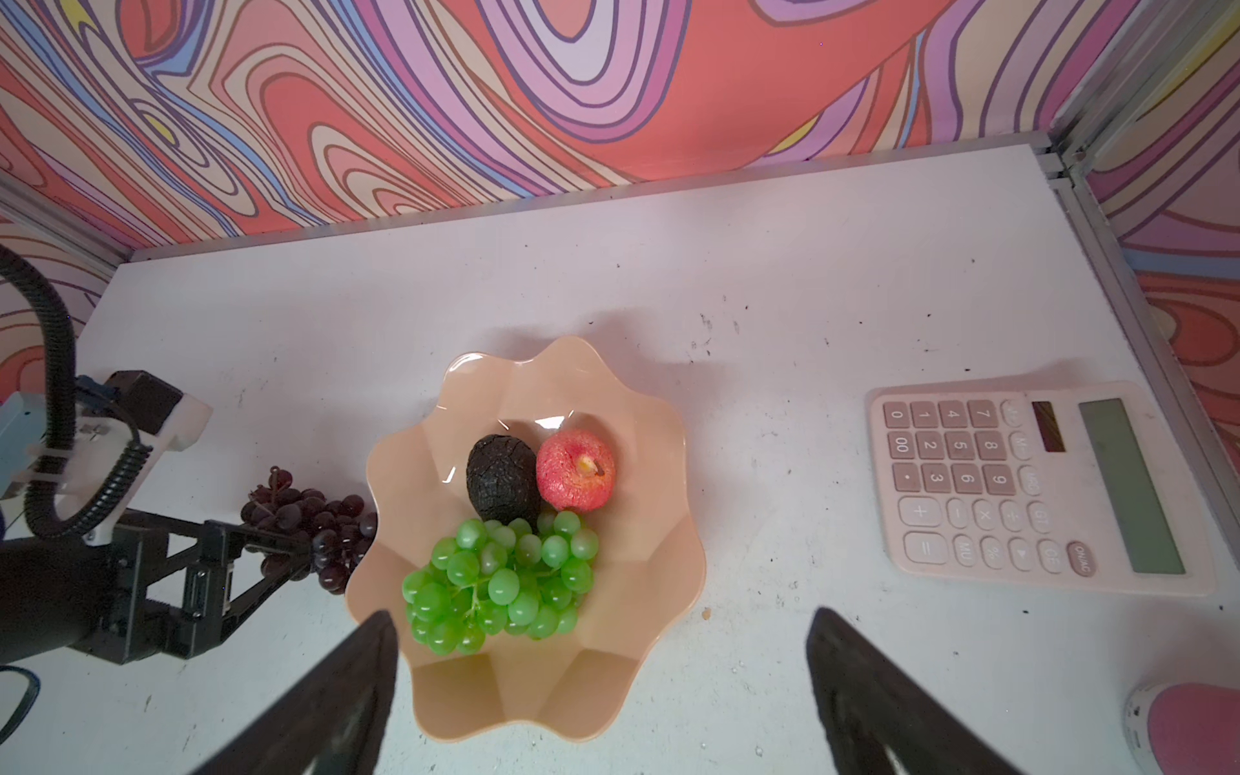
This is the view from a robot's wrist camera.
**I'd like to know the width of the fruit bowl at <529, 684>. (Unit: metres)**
Close to 0.244m.

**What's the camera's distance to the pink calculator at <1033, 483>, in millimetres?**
Roughly 294mm.

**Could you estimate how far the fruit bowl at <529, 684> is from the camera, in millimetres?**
Looks like 288mm.

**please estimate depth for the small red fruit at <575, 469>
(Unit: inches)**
Depth: 12.6in.

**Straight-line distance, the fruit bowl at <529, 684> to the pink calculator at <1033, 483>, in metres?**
Around 0.363m, point to point.

